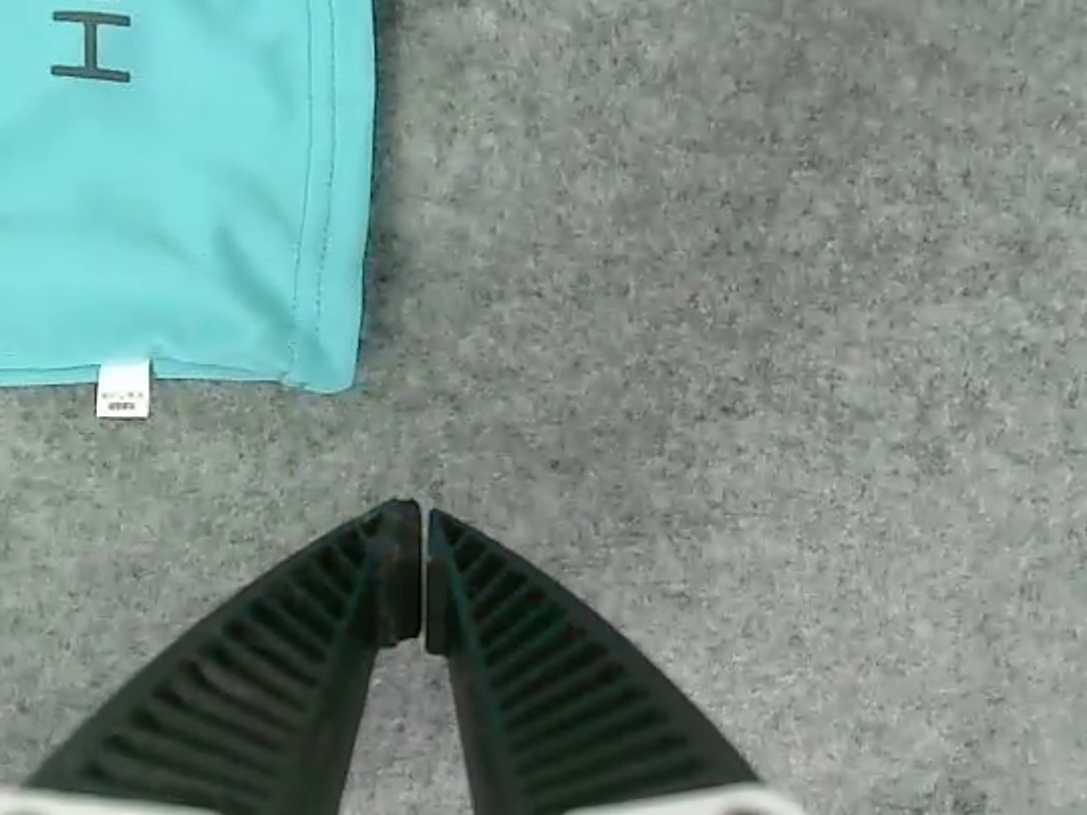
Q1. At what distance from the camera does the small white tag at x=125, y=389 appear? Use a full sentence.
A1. From the lens, the small white tag at x=125, y=389 is about 25.2 centimeters away.

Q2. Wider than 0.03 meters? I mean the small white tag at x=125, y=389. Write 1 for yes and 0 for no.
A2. 0

